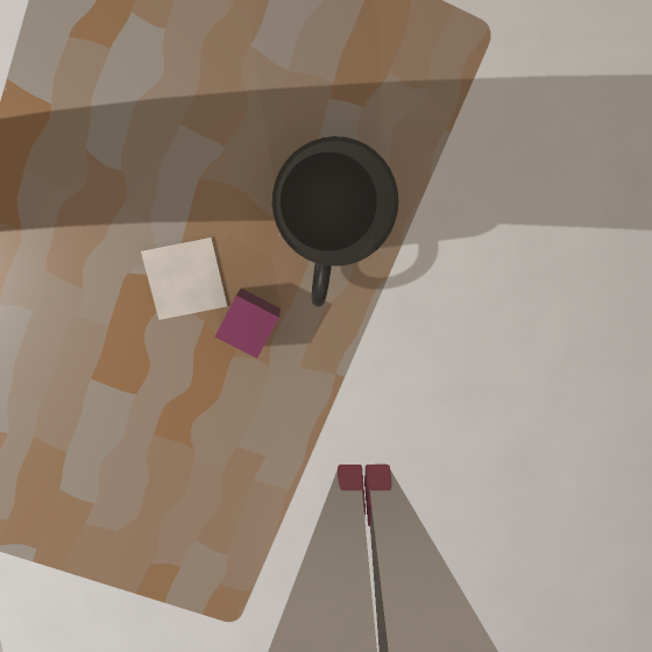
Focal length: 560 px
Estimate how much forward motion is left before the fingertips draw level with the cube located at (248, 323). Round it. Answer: roughly 11 in
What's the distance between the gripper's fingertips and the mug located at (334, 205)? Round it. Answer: roughly 13 in
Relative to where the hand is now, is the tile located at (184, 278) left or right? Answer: left
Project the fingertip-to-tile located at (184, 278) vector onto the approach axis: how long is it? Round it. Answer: roughly 13 in
